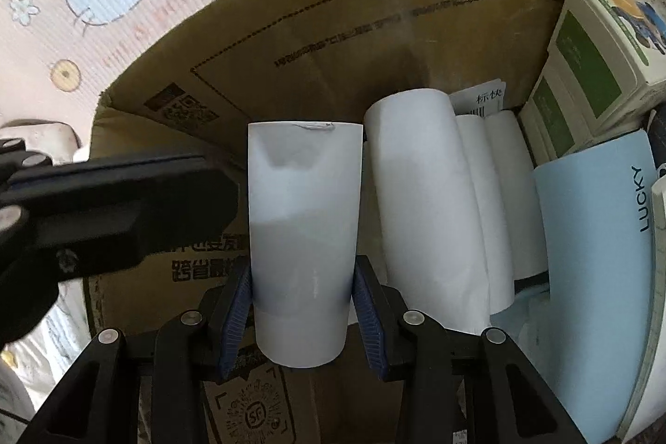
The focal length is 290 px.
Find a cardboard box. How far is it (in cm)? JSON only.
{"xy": [449, 3], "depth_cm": 7.7}
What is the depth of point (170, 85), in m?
0.102
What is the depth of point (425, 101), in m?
0.116
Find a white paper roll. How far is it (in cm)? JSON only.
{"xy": [304, 168], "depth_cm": 9.0}
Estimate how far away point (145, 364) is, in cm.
6.2
